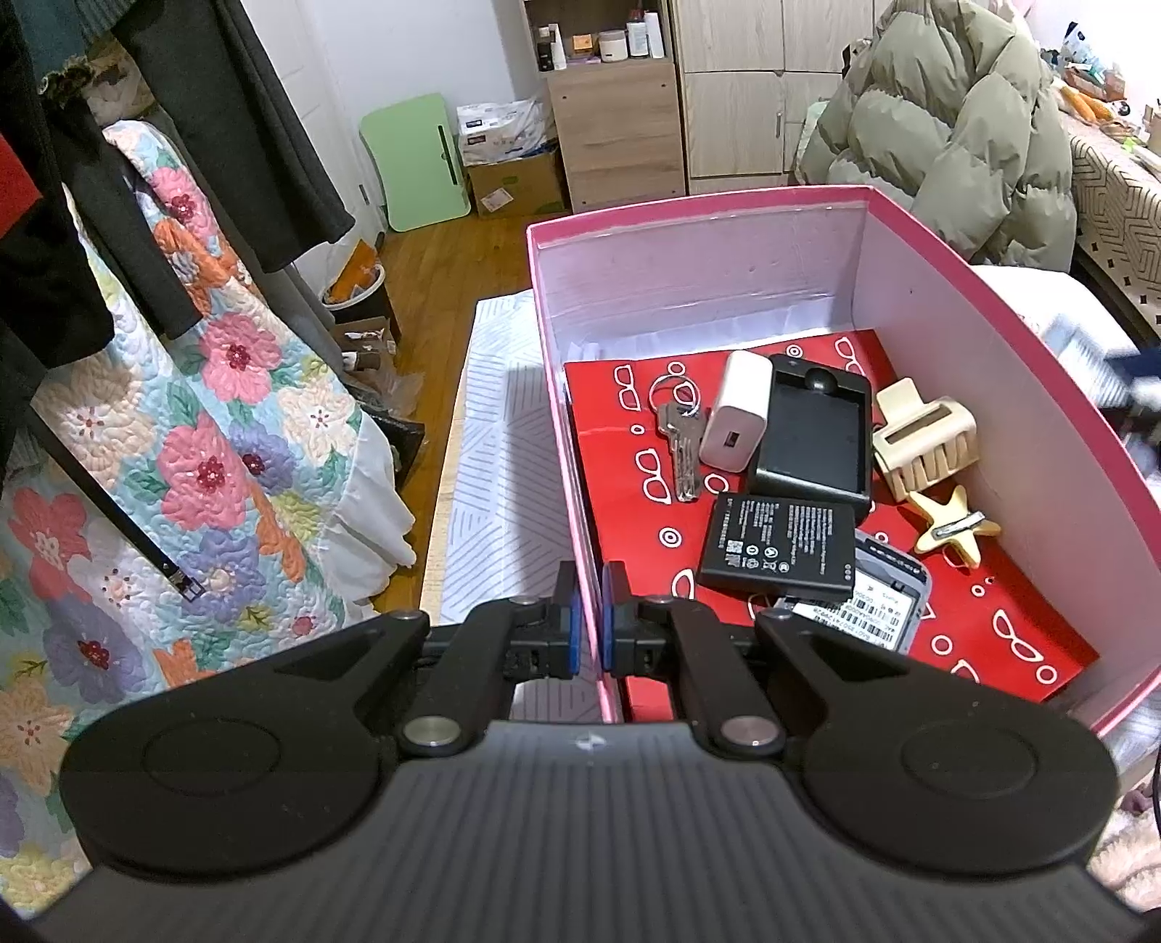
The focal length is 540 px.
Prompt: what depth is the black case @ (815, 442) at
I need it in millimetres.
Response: 240 mm

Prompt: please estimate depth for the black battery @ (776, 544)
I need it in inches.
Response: 8.1 in

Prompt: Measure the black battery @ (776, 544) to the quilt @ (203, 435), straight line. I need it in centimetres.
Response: 67.8 cm

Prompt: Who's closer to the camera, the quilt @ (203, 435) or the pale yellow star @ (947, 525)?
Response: the pale yellow star

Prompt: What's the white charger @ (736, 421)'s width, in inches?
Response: 0.9 in

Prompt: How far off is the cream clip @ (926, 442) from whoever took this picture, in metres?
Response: 0.214 m

